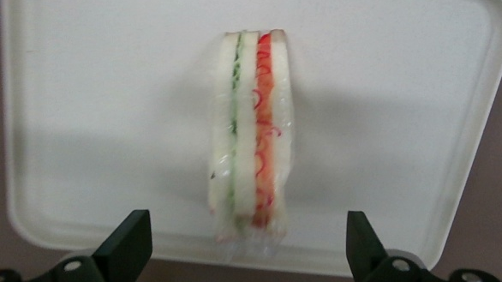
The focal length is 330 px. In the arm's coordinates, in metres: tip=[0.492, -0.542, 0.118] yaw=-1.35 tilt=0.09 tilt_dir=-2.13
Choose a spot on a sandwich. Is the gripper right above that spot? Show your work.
Sandwich: at (253, 139)
Where the gripper would land: (251, 182)
Gap right in the image ≈ 0.002 m
Gap up in the image ≈ 0.024 m
Image right, in the arm's axes = (cos(yaw), sin(yaw)) = (cos(-1.35), sin(-1.35)) = (0.219, -0.976)
Image up, in the arm's axes = (-sin(yaw), cos(yaw)) = (0.976, 0.219)
Move = gap right × image right + gap up × image up = 0.002 × (0.219, -0.976) + 0.024 × (0.976, 0.219) = (0.024, 0.003) m
Target = tip + move = (0.492, -0.542) + (0.024, 0.003) = (0.516, -0.539) m
Distance to move = √(0.024² + 0.003²) = 0.024 m
Lined up (within 0.02 m)? 0.024 ≥ 0.02, so no
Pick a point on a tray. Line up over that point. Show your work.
Tray: at (103, 70)
Where the gripper would land: (251, 182)
Gap right in the image ≈ -0.113 m
Gap up in the image ≈ 0.060 m
Image right, in the arm's axes = (cos(yaw), sin(yaw)) = (cos(-1.35), sin(-1.35)) = (0.219, -0.976)
Image up, in the arm's axes = (-sin(yaw), cos(yaw)) = (0.976, 0.219)
Move = gap right × image right + gap up × image up = -0.113 × (0.219, -0.976) + 0.060 × (0.976, 0.219) = (0.034, 0.123) m
Target = tip + move = (0.492, -0.542) + (0.034, 0.123) = (0.526, -0.419) m
Distance to move = √(0.034² + 0.123²) = 0.128 m
Lined up before moving (within 0.02 m)? 0.128 ≥ 0.02, so no
